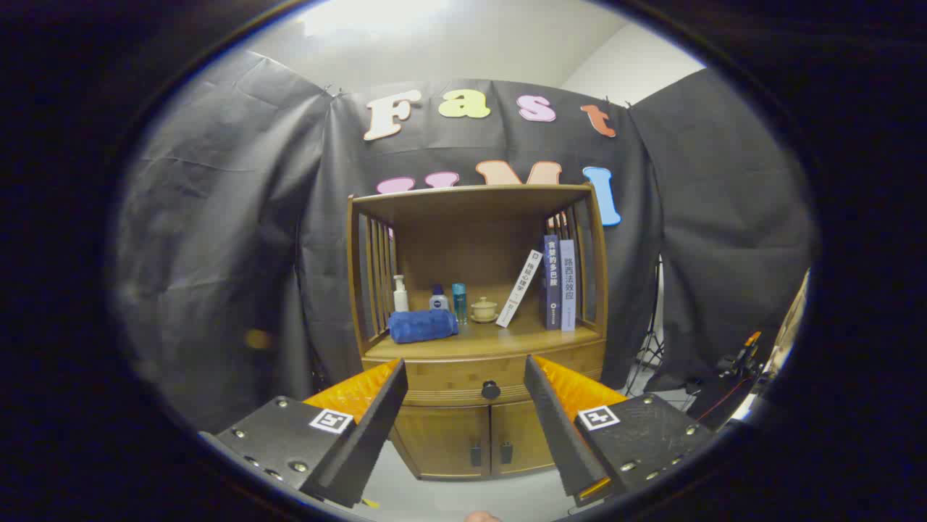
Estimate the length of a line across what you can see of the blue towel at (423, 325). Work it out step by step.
Real size ≈ 17.2 cm
Edge pixels: (389, 328), (457, 323)
Size in the image = √((457 - 389)² + (328 - 323)²) = 68 px
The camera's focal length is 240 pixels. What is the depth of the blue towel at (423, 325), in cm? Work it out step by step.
Distance from the camera = focal length × real size / size in the image = 240 × 17.2 / 68 = 60.7 cm
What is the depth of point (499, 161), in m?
0.82
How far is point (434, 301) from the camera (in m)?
0.76
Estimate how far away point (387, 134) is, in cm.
80.2
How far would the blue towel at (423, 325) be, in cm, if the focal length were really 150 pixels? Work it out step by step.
Distance from the camera = focal length × real size / size in the image = 150 × 17.2 / 68 = 37.9 cm
